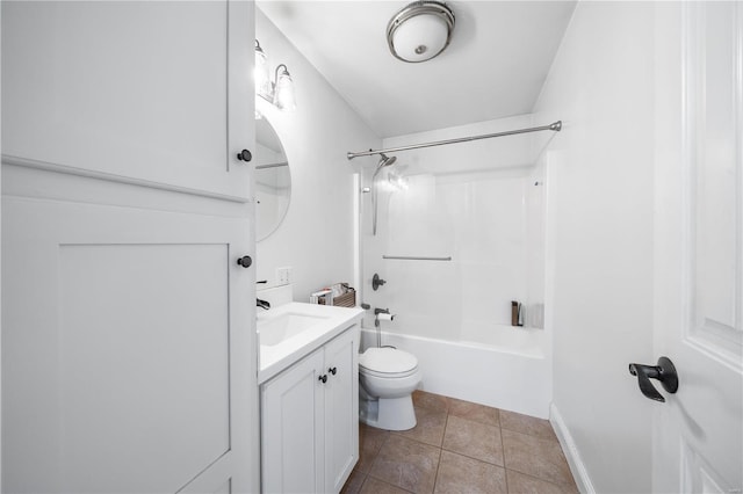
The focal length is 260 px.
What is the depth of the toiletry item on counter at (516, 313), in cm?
243.0
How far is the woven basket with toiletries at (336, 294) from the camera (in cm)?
188.0
